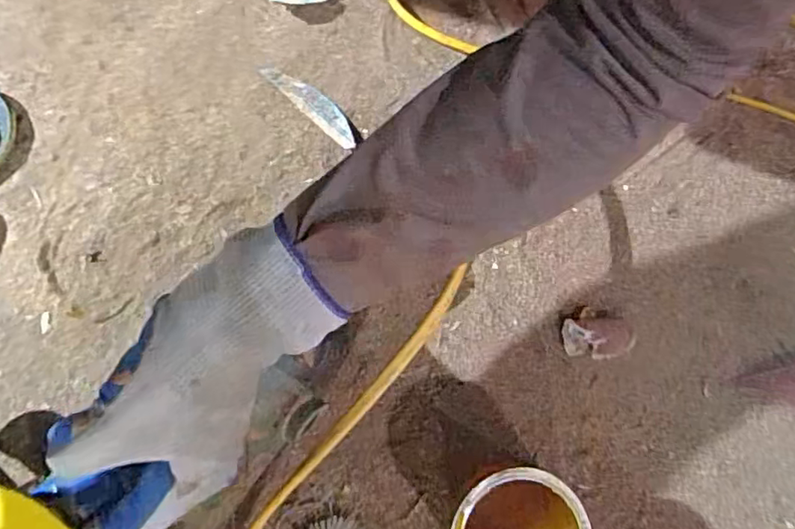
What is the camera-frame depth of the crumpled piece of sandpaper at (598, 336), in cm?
40.9
